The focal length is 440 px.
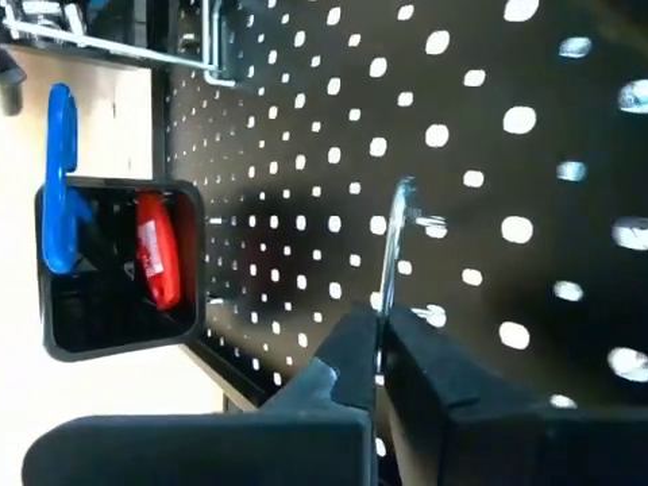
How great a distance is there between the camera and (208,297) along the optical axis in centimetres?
28.3

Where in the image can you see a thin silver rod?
(390,263)

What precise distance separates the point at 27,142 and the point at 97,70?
0.269 feet

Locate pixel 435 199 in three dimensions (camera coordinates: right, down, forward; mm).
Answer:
(31, -12, 122)

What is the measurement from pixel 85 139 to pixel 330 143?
28.9 cm

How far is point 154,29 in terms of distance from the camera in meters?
0.332

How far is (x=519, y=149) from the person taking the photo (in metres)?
0.099

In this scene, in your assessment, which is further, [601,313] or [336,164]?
[336,164]

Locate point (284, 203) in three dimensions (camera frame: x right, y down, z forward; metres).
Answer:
(-0.018, -0.018, 0.199)

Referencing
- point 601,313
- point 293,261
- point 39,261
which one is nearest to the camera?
point 601,313

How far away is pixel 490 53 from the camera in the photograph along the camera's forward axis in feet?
0.343

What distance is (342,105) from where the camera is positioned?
0.517 feet

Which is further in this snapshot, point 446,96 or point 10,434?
point 10,434

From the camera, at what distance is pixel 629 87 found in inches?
3.13

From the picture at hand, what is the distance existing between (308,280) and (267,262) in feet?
0.127

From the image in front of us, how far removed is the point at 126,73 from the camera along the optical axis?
38.4cm

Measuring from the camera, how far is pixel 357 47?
0.149 meters
